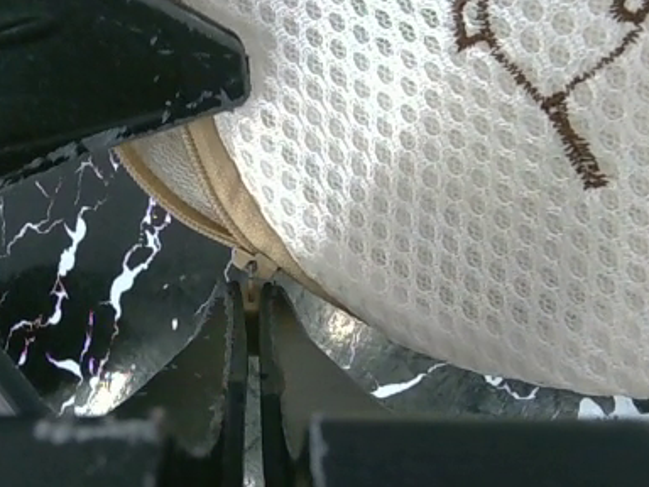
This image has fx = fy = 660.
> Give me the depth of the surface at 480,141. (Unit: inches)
4.6 in from the camera.
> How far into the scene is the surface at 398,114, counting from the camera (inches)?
It's about 4.7 in away.
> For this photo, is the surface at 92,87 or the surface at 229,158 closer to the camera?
Looks like the surface at 92,87.
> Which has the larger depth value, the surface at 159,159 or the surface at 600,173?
Looks like the surface at 159,159.
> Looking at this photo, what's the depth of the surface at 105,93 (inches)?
That's 4.4 in.
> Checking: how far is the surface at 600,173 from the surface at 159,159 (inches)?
3.2 in
